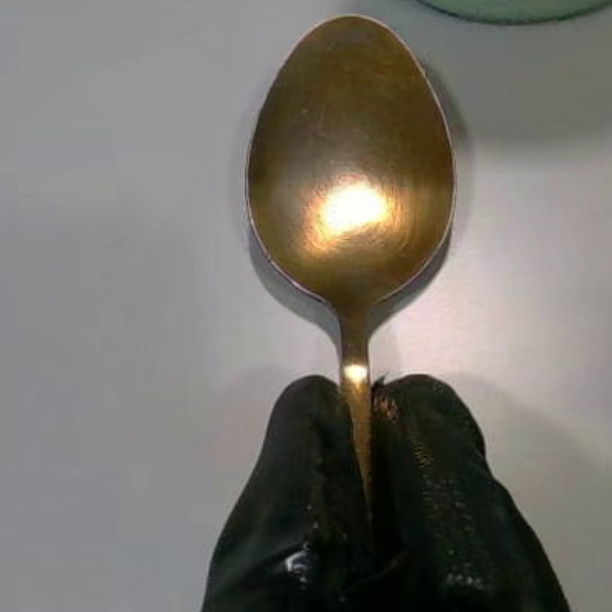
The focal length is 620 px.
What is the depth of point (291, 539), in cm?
6.3
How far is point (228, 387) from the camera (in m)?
0.122
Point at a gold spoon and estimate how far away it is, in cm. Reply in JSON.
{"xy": [349, 162], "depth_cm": 11.6}
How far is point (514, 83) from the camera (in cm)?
13.5
